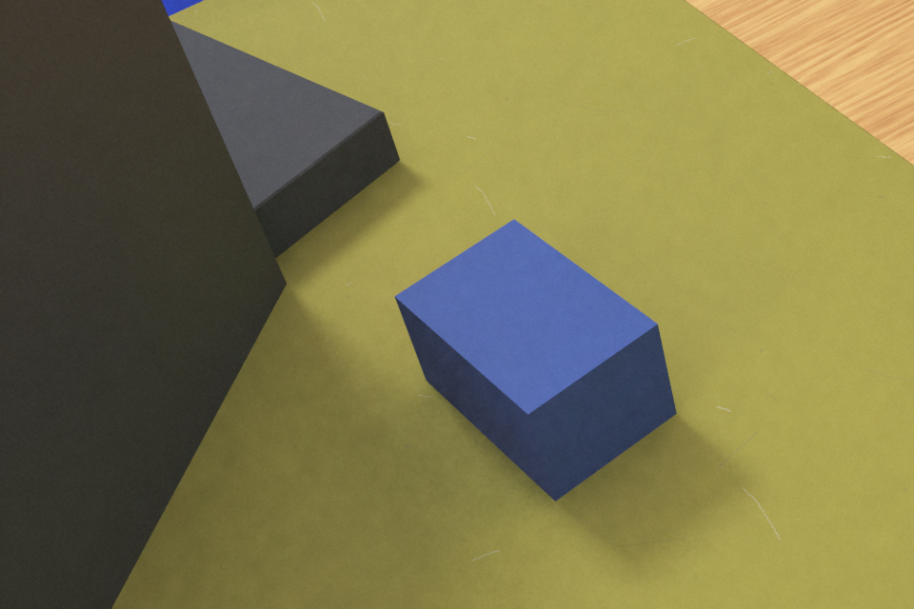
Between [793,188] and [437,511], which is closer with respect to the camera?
[437,511]

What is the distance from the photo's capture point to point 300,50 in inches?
25.90

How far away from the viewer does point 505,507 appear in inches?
17.09

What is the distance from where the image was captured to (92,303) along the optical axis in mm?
428

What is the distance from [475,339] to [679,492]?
7.6cm

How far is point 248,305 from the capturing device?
1.680ft

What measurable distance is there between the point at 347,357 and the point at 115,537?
10.3 centimetres

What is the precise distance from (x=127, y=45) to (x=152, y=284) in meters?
0.07

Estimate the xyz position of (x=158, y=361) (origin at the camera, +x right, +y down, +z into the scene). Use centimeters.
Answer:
(-9.6, 1.8, 46.1)

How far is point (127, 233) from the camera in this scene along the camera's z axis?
1.453 ft

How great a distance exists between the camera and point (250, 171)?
0.55 metres

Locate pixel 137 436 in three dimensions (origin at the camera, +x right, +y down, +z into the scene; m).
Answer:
(-0.101, 0.042, 0.452)

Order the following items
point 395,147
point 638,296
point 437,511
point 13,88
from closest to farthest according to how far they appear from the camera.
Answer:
point 13,88
point 437,511
point 638,296
point 395,147

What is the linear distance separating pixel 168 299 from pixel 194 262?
0.02 meters

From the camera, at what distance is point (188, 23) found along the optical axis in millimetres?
703

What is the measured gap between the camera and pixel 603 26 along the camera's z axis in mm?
612

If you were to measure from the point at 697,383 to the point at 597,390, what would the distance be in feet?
0.16

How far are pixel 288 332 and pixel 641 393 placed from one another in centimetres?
14.6

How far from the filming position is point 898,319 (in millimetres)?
450

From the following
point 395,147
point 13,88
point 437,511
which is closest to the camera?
point 13,88

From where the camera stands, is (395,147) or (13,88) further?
(395,147)

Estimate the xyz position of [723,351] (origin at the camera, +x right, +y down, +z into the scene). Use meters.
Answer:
(0.085, 0.015, 0.458)
